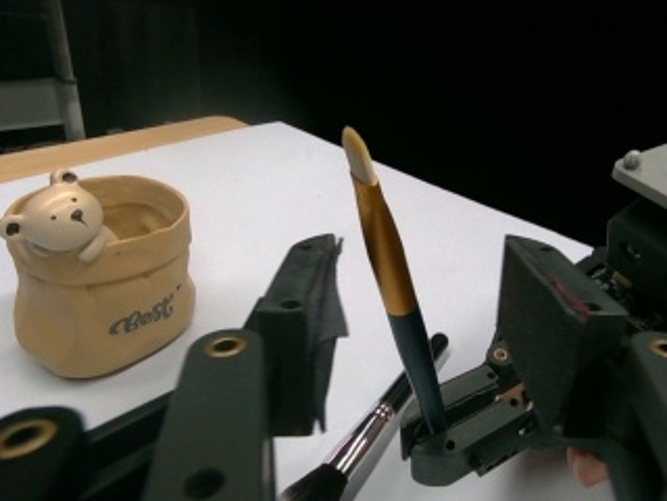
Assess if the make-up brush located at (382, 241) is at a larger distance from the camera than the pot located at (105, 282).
no
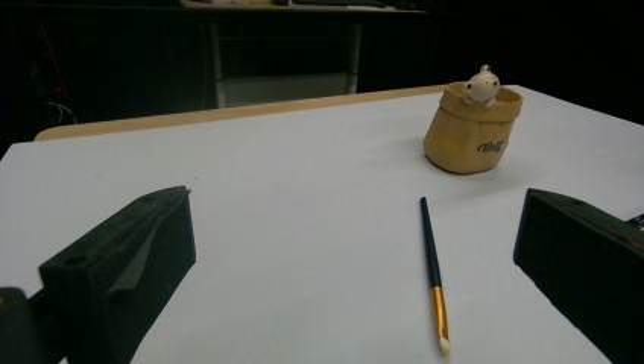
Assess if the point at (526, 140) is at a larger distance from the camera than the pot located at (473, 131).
yes
